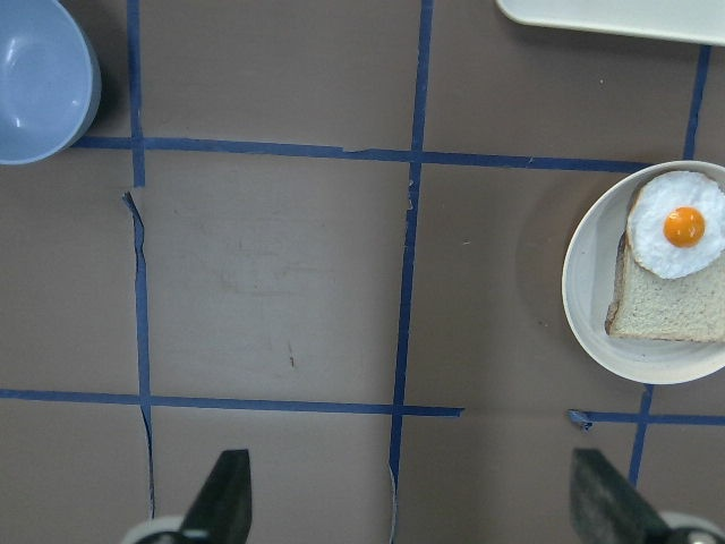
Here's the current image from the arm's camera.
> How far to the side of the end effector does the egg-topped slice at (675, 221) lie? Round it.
It comes to 25 centimetres to the right.
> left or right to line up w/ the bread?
The answer is right.
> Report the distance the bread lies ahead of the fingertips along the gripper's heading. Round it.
The bread is 31 centimetres ahead.
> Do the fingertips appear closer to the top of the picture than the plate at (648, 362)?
No.
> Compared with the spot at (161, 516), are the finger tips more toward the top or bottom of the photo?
The finger tips are nearer the top of the photo than the spot at (161, 516).
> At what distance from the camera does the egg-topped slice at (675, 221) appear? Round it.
Estimated at 44 centimetres.
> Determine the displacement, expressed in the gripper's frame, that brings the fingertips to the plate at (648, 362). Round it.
The gripper should go 25 centimetres to the right, 6 centimetres down and 33 centimetres forward.
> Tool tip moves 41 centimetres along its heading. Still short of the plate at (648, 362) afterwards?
no
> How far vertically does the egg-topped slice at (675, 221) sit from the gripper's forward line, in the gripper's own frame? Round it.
Move 7 centimetres up.
